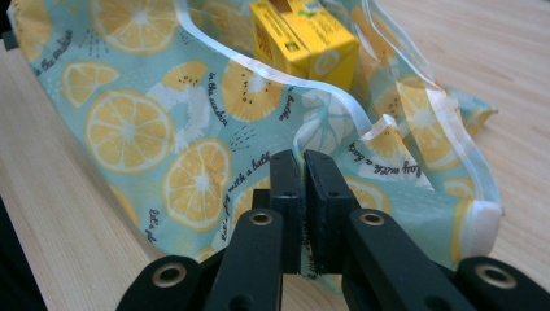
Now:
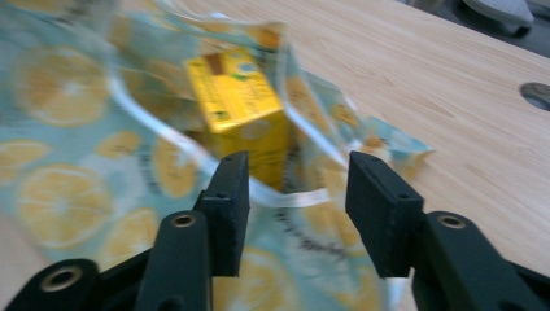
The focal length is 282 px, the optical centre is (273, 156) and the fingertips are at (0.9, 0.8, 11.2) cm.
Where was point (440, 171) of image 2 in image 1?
[502, 133]
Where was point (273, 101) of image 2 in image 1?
[342, 34]
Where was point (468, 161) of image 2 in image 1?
[534, 123]
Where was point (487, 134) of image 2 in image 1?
out of view
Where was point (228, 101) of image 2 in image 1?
[297, 34]
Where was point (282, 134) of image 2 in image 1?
[348, 69]
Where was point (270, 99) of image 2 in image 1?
[339, 32]
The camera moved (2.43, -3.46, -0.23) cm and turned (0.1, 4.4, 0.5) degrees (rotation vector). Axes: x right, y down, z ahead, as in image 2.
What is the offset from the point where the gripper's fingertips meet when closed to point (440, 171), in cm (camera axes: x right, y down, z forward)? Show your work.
Match in image 1: (502, 133)
Lens distortion: small
Corrected for the turn = (502, 133) rotated by (-0.1, -4.4, -0.5) degrees = (468, 133)
Parallax in y = 133 − 171 = -38 px
Pixels from centre = 133 − 156 = -23 px
Depth = (focal length × move down − pixels from centre × move ahead) / parallax = (282 × (-3.46) − (-23) × (-0.23)) / (-38) = (-975.72 − 5.29) / (-38) = -981.01 / (-38) = 25.8 cm
Right of the camera = (x − centre x) × depth / focal length = (440 − 273) × 25.8 / 282 = 15.3 cm
Down from the camera = (y − centre y) × depth / focal length = (171 − 156) × 25.8 / 282 = 1.4 cm
Offset = (right, down, depth) − fingertips = (15.3, 1.4, 25.8) − (0.9, 0.8, 11.2) = (14.4, 0.6, 14.6) cm
Between the fingers? no
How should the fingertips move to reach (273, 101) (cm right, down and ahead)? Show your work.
Match in image 1: (342, 34)
Lens distortion: small
Corrected for the turn = (342, 34) rotated by (-0.1, -4.4, -0.5) degrees = (318, 36)
Parallax in y = 36 − 101 = -65 px
Pixels from centre = 36 − 156 = -120 px
Depth = (focal length × move down − pixels from centre × move ahead) / parallax = (282 × (-3.46) − (-120) × (-0.23)) / (-65) = (-975.72 − 27.6) / (-65) = -1003.32 / (-65) = 15.4 cm
Right of the camera = (x − centre x) × depth / focal length = (273 − 273) × 15.4 / 282 = 0.0 cm
Down from the camera = (y − centre y) × depth / focal length = (101 − 156) × 15.4 / 282 = -3.0 cm
Offset = (right, down, depth) − fingertips = (0.0, -3.0, 15.4) − (0.9, 0.8, 11.2) = (-0.9, -3.8, 4.2) cm
Between the fingers? no
